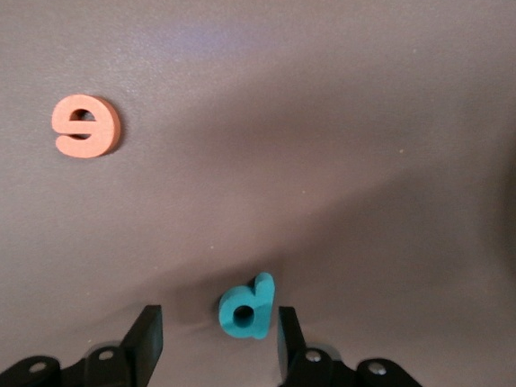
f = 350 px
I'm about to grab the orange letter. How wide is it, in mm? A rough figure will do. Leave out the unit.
29
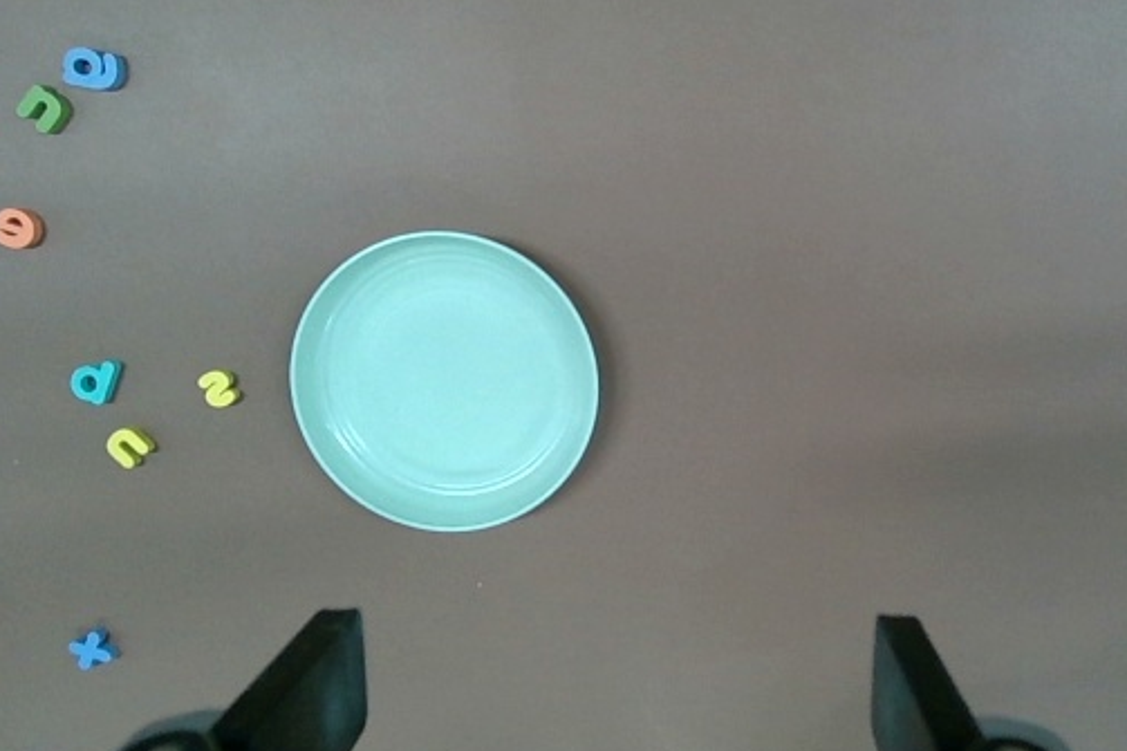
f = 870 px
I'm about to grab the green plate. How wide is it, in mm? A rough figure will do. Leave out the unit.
200
